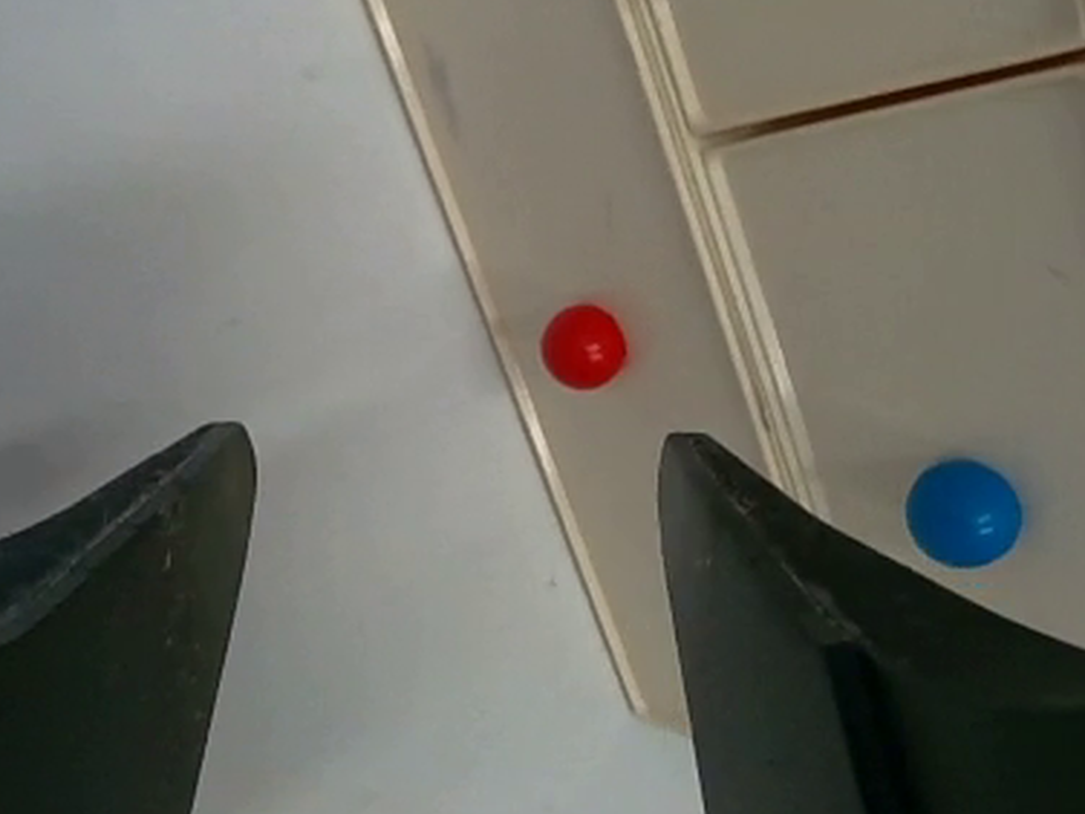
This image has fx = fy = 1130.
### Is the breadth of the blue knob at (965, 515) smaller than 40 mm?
yes

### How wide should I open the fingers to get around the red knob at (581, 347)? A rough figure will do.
18 mm

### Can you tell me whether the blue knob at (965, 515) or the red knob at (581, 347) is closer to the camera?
the blue knob

